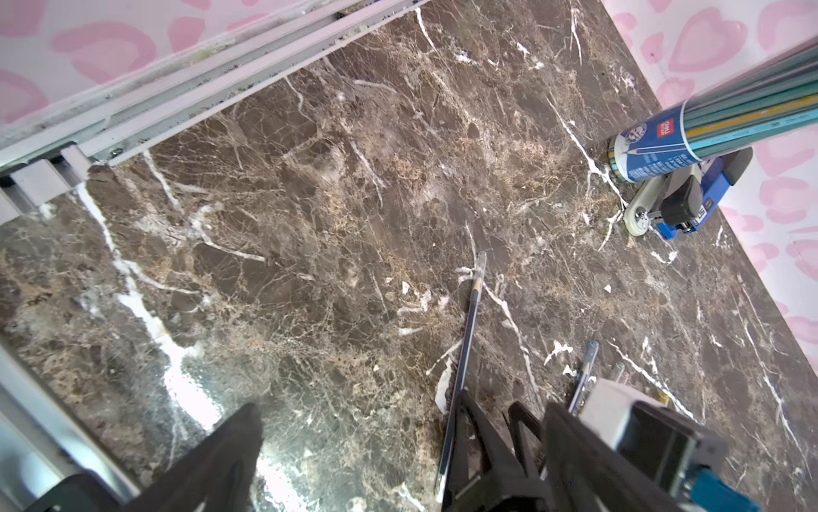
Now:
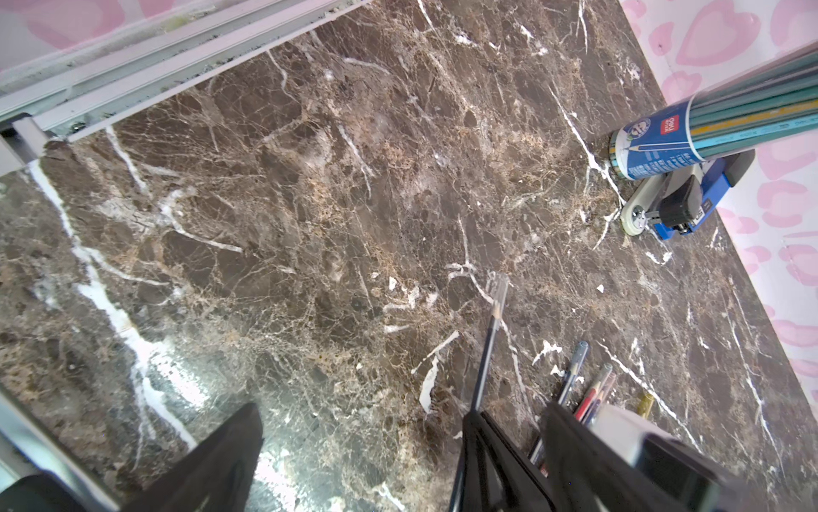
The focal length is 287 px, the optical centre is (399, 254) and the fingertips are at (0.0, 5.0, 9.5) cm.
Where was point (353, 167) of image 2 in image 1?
[365, 180]
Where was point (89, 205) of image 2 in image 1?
[128, 221]
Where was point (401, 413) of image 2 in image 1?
[418, 413]
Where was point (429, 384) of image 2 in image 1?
[444, 385]
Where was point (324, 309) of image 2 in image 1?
[341, 313]
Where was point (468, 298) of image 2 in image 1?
[478, 300]
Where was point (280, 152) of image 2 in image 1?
[298, 168]
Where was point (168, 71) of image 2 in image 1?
[196, 98]
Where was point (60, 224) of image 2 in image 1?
[103, 240]
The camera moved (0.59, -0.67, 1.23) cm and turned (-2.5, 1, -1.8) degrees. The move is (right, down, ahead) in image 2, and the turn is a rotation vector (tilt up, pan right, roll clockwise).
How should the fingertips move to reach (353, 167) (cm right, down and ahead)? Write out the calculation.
In image 1: (365, 180)
Lens distortion: small
With the camera's turn undone = (365, 180) rotated by (2.5, -1, 1.8) degrees = (362, 165)
Parallax in x = 362 − 353 = 9 px, too small to triangulate
Depth by eye ≈ 24.2 cm
Right of the camera ≈ -3.9 cm
Down from the camera ≈ -6.9 cm
From the fingertips = (right, down, depth) − fingertips = (-3.9, -6.9, 24.2) − (0.0, 5.0, 9.5) = (-3.9, -11.9, 14.7) cm
Would closing now pinch that exact spot? no
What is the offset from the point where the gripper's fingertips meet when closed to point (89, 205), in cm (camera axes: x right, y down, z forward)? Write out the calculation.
In image 1: (128, 221)
Lens distortion: small
With the camera's turn undone = (128, 221) rotated by (2.5, -1, 1.8) degrees = (118, 199)
Parallax in x = 118 − 89 = 29 px
Pixels from centre = 118 − 399 = -281 px
Depth = (focal length × move right − pixels from centre × move ahead) / parallax = (287 × 0.59 − (-281) × 1.23) / 29 = (169.33 − (-345.63)) / 29 = 514.96 / 29 = 17.8 cm
Right of the camera ≈ -19.3 cm
Down from the camera ≈ -2.9 cm
From the fingertips = (right, down, depth) − fingertips = (-19.3, -2.9, 17.8) − (0.0, 5.0, 9.5) = (-19.3, -7.9, 8.3) cm
Would closing now pinch that exact spot? no
